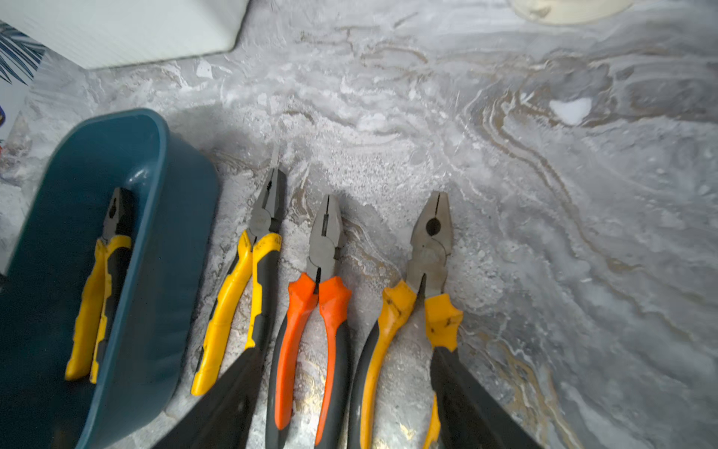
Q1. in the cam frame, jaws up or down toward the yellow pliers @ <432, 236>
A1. Go up.

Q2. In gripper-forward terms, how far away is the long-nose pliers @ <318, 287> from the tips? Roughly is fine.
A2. 7 centimeters forward.

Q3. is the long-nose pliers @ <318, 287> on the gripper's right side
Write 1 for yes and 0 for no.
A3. 0

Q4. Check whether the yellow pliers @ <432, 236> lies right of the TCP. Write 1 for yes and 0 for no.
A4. 1

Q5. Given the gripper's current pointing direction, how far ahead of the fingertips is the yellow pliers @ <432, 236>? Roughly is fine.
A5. I'd say 7 centimeters.

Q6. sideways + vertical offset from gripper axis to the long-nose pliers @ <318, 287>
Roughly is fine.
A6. Go 2 centimeters left and 3 centimeters down.

